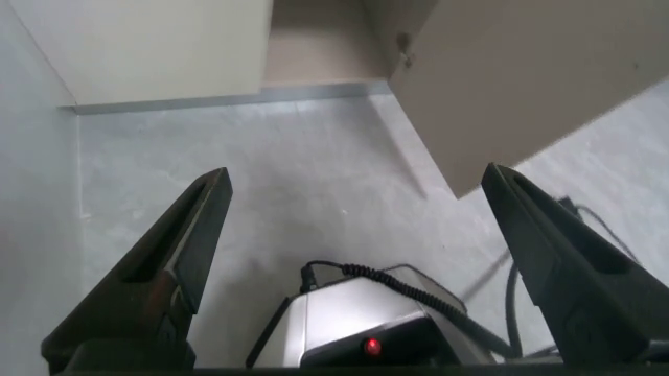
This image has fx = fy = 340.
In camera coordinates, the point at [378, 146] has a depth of 1042 mm.
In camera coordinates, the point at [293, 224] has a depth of 873 mm.
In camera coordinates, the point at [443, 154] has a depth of 875 mm.
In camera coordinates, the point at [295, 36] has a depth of 929 mm.
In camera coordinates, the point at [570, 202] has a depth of 1152 mm.
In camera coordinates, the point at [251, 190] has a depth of 880 mm.
